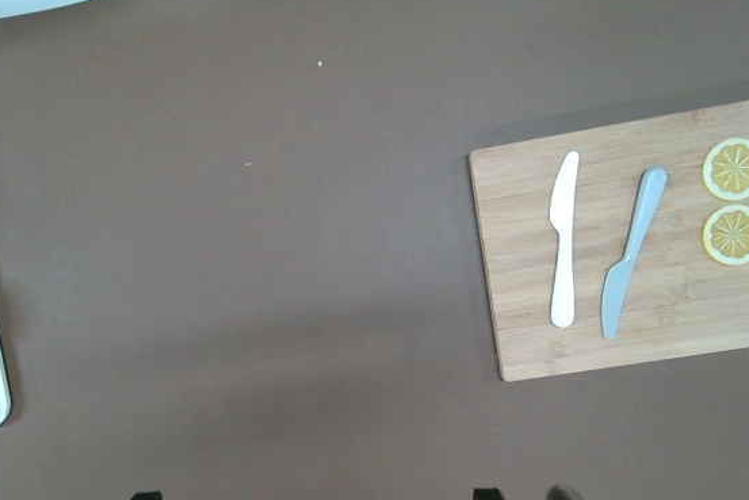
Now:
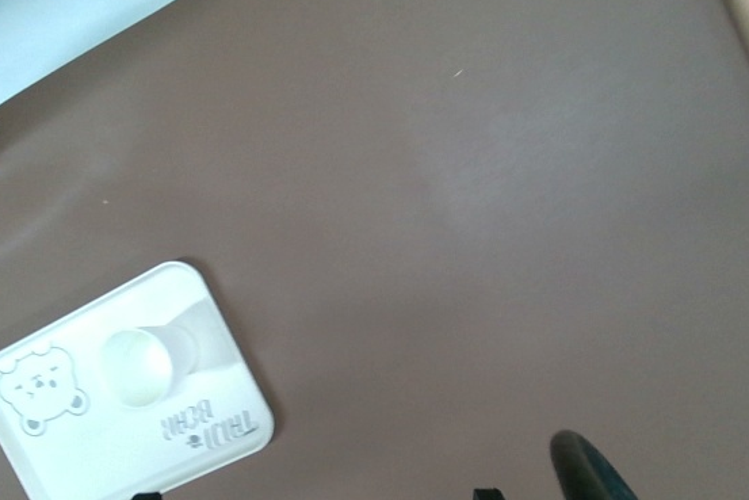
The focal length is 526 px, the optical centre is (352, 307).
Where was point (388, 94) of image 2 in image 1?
[186, 160]
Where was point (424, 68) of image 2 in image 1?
[222, 149]
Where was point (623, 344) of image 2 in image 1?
[319, 435]
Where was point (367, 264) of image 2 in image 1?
[129, 299]
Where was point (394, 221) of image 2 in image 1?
[161, 270]
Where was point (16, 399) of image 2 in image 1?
out of view
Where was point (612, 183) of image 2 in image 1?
[346, 298]
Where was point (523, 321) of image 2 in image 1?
[243, 389]
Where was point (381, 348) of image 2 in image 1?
[120, 374]
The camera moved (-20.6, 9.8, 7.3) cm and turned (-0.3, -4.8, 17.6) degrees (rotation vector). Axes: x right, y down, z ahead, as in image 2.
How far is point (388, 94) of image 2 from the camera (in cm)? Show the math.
Same point in image 1: (186, 160)
Lens distortion: small
With the camera's turn undone = (186, 160) rotated by (0.3, 4.8, -17.6) degrees = (197, 210)
Shift in x = 197 - 388 = -191 px
Pixels from centre = 197 - 352 = -155 px
Depth = (focal length * move right - pixels from centre * move ahead) / shift = (526 * (-20.6) - (-155) * 7.3) / (-191) = (-10835.6 - (-1131.5)) / (-191) = -9704.1 / (-191) = 50.8 cm
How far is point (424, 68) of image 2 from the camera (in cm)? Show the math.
Same point in image 1: (222, 149)
Lens distortion: small
With the camera's turn undone = (222, 149) rotated by (0.3, 4.8, -17.6) degrees = (226, 189)
Shift in x = 226 - 424 = -198 px
Pixels from centre = 226 - 352 = -126 px
Depth = (focal length * move right - pixels from centre * move ahead) / shift = (526 * (-20.6) - (-126) * 7.3) / (-198) = (-10835.6 - (-919.8)) / (-198) = -9915.8 / (-198) = 50.1 cm
